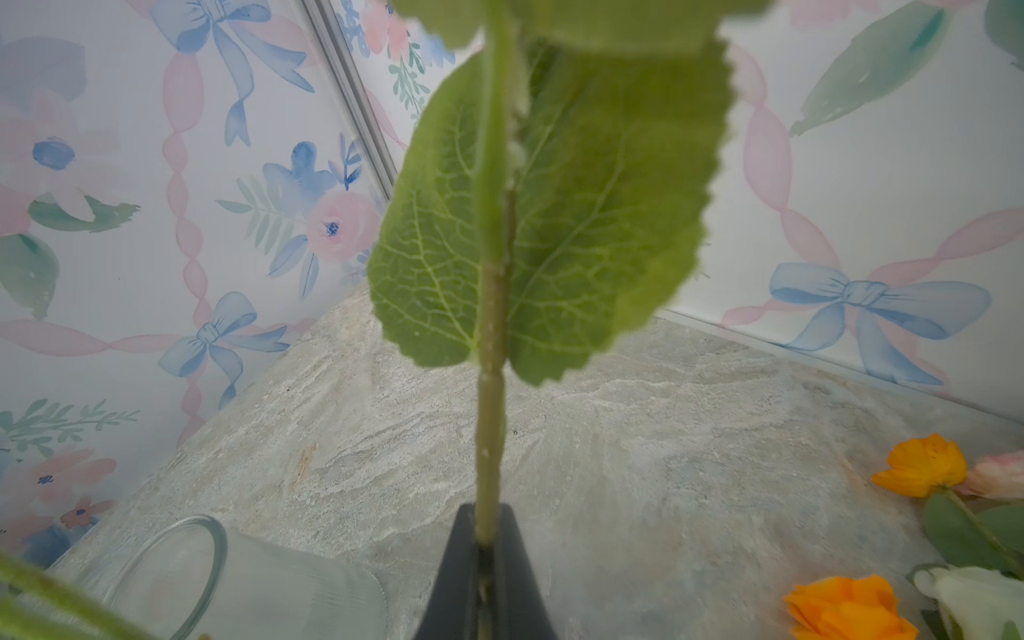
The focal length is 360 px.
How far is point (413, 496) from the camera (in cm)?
39.5
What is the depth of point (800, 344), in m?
0.404
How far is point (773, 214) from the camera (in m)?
0.350
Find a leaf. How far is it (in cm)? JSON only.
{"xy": [894, 47], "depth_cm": 24.5}
